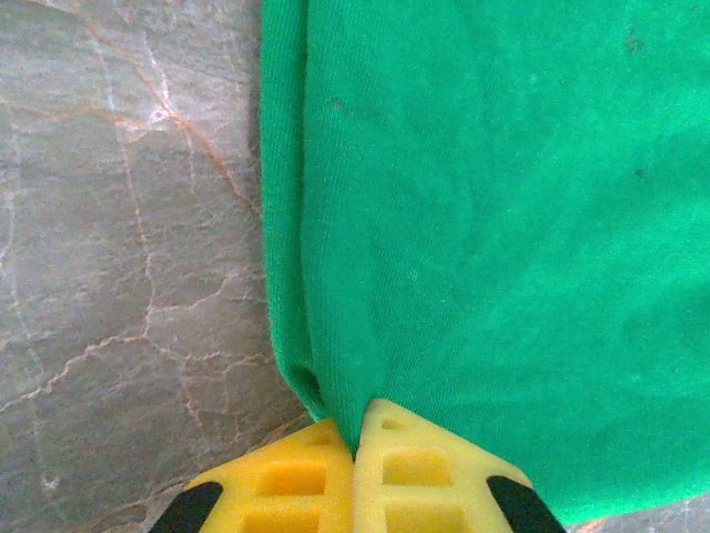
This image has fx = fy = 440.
1. depth from camera for the point at column 260, row 208
Use a full sentence.
In this image, the depth of the point at column 260, row 208 is roughly 9.1 cm.
2. depth from camera for the point at column 209, row 144
Use a full sentence.
In this image, the depth of the point at column 209, row 144 is roughly 8.5 cm.
3. depth from camera for the green t-shirt at pixel column 488, row 222
Use a full sentence.
In this image, the depth of the green t-shirt at pixel column 488, row 222 is roughly 10.4 cm.
4. depth from camera for the point at column 608, row 396
Use a full sentence.
In this image, the depth of the point at column 608, row 396 is roughly 12.4 cm.
5. depth from camera for the point at column 585, row 309
Use a full sentence.
In this image, the depth of the point at column 585, row 309 is roughly 11.9 cm.
6. depth from camera for the point at column 673, row 61
Use a full sentence.
In this image, the depth of the point at column 673, row 61 is roughly 12.0 cm.
